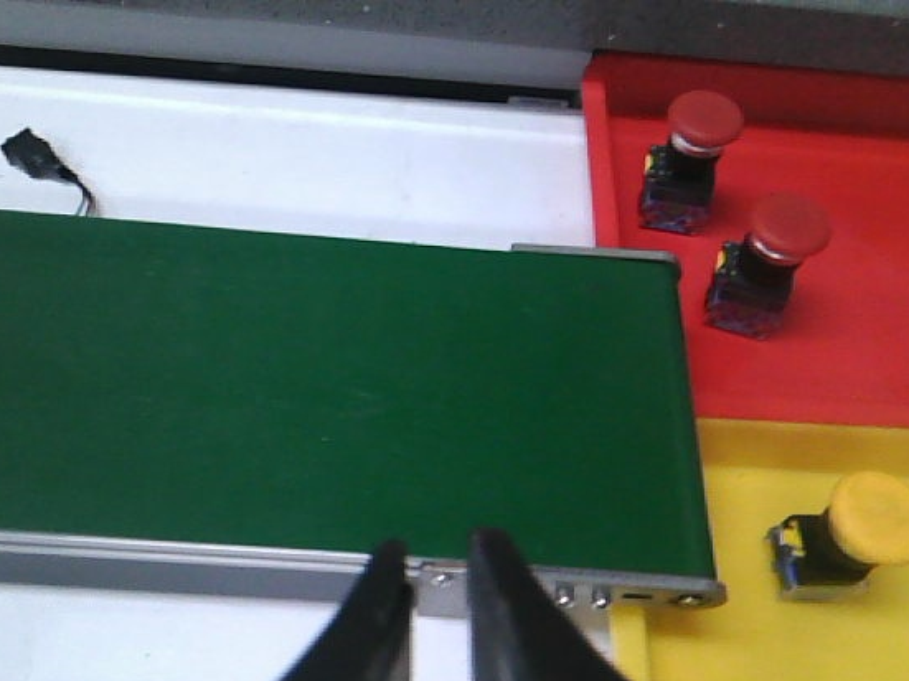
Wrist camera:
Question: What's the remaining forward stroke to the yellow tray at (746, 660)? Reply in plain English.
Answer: Projected onto the approach axis, the distance from the fingertips to the yellow tray at (746, 660) comes to 18.8 centimeters.

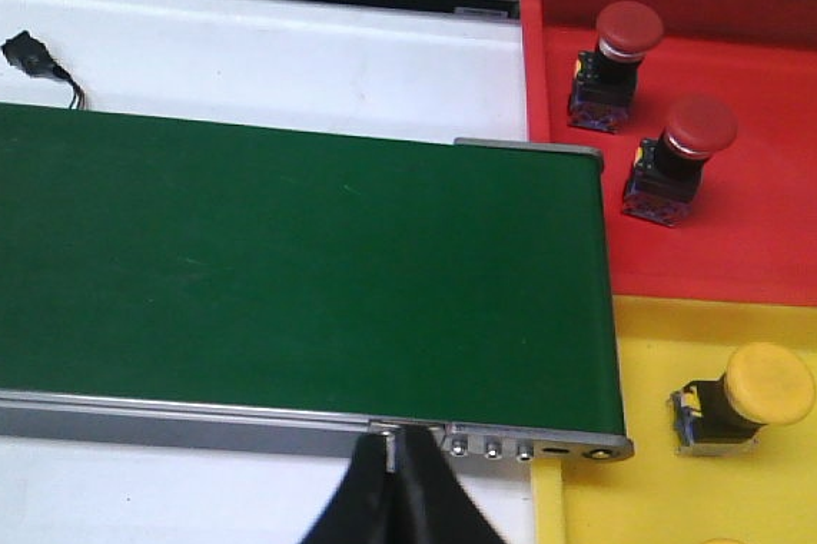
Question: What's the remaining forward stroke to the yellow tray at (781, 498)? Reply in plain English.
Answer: Projected onto the approach axis, the distance from the fingertips to the yellow tray at (781, 498) comes to 20.3 centimeters.

